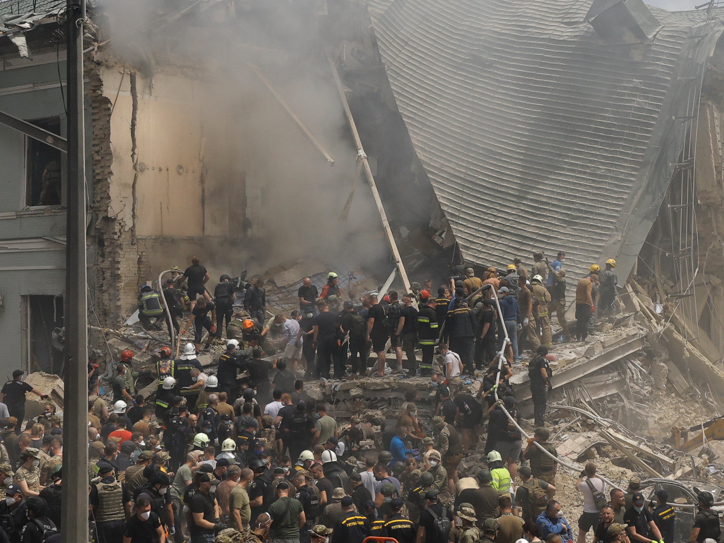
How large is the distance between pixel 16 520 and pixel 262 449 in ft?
14.0

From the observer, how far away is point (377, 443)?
15.9m

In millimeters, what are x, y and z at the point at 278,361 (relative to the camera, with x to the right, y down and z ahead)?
(-1349, 1478, 18209)

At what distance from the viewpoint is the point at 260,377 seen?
17.6 metres

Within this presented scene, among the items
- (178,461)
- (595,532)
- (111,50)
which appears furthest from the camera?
(111,50)

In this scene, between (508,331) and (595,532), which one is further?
(508,331)

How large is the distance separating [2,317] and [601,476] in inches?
551

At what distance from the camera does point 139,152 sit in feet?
72.9

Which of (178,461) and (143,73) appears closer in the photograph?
(178,461)

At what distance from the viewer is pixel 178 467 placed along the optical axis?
14.8 meters

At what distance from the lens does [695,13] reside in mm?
24373

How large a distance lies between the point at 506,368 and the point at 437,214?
6.10m

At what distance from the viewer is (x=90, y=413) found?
17.7 m

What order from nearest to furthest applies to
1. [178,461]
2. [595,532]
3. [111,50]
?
[595,532] < [178,461] < [111,50]

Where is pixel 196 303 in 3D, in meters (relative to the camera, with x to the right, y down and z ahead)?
(-3.00, 0.58, 20.25)

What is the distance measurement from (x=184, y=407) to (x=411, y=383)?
11.2ft

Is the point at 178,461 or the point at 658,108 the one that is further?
the point at 658,108

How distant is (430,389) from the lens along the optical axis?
1672 centimetres

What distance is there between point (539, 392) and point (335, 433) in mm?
3076

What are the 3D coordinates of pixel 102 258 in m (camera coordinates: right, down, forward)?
(-5.06, -0.27, 21.85)

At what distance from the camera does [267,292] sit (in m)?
22.8

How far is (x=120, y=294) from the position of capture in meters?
21.7

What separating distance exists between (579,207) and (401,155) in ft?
13.6
